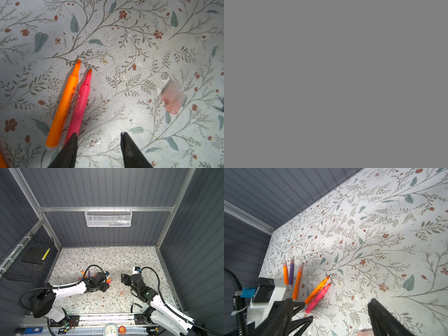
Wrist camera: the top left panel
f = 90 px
The fingertips would draw level with the uncapped pink pen located at 81,107 after a forward move of 4.5 centimeters.
From the end effector fingertips to the uncapped orange pen located at 65,105 it is 6.4 centimeters.
Relative to the end effector, the uncapped pink pen located at 81,107 falls on the left.
